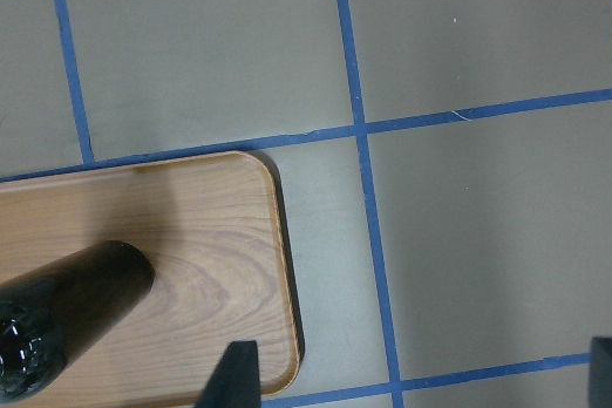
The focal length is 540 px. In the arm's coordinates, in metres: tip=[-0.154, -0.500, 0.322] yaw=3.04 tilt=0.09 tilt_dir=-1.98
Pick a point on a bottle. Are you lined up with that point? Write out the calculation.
Bottle: pixel (61, 305)
Going straight down, the gripper lands at: (385, 213)
Gap right in the image ≈ -0.212 m
Gap up in the image ≈ -0.035 m
Image right, in the arm's axes = (cos(yaw), sin(yaw)) = (cos(3.04), sin(3.04)) = (-0.995, 0.101)
Image up, in the arm's axes = (-sin(yaw), cos(yaw)) = (-0.101, -0.995)
Move = gap right · image right + gap up · image up = -0.212 · (-0.995, 0.101) + (-0.035) · (-0.101, -0.995) = (0.214, 0.013) m
Goal = tip + move = (-0.154, -0.500) + (0.214, 0.013) = (0.060, -0.487) m
Distance to move = √(0.214² + 0.013²) = 0.214 m
Lined up (within 0.02 m)? 0.214 ≥ 0.02, so no
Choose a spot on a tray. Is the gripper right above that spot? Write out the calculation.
Tray: pixel (202, 215)
Going straight down, the gripper lands at: (385, 213)
Gap right in the image ≈ -0.164 m
Gap up in the image ≈ 0.003 m
Image right, in the arm's axes = (cos(yaw), sin(yaw)) = (cos(3.04), sin(3.04)) = (-0.995, 0.101)
Image up, in the arm's axes = (-sin(yaw), cos(yaw)) = (-0.101, -0.995)
Move = gap right · image right + gap up · image up = -0.164 · (-0.995, 0.101) + 0.003 · (-0.101, -0.995) = (0.163, -0.020) m
Goal = tip + move = (-0.154, -0.500) + (0.163, -0.020) = (0.009, -0.520) m
Distance to move = √(0.163² + (-0.020)²) = 0.164 m
Lined up (within 0.02 m)? 0.164 ≥ 0.02, so no
